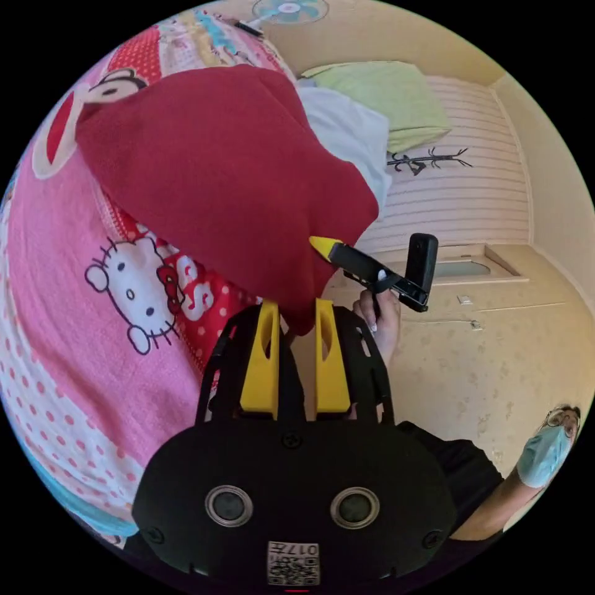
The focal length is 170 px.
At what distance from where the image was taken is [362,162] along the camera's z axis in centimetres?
20.6

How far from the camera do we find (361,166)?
20.6 cm

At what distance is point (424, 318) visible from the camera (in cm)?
85.6
